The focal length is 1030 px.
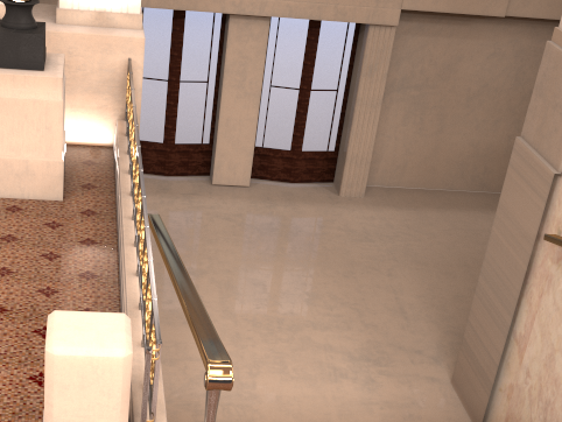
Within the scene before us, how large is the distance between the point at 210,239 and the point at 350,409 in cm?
455

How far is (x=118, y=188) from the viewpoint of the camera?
7924 mm

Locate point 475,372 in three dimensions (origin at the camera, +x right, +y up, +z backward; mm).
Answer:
(2148, -1783, -11470)

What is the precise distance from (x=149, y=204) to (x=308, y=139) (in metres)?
2.96

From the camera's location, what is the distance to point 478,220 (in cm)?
1707

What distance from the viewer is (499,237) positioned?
11.2 meters

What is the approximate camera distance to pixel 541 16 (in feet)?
54.8

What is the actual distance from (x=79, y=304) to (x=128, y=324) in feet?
6.12

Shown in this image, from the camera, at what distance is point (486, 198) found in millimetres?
18063

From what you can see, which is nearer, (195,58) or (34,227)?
(34,227)

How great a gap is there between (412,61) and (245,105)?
2.79m

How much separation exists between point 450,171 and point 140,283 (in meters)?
12.5

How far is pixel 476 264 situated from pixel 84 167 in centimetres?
815

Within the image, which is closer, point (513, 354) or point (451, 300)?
point (513, 354)

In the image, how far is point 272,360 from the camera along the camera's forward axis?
12092 mm

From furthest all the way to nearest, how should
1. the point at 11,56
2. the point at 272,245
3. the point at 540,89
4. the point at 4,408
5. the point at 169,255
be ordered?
the point at 272,245
the point at 540,89
the point at 11,56
the point at 169,255
the point at 4,408

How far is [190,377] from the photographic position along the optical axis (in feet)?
37.8

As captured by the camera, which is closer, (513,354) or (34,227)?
(34,227)

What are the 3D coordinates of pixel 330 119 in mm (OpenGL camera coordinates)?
(780, 1441, -17298)

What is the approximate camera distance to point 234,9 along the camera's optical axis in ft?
51.8

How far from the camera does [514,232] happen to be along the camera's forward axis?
35.5 ft

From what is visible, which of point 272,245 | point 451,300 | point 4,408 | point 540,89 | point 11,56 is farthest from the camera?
point 272,245

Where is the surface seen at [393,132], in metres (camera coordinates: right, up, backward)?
(1.83, 1.25, -17.67)
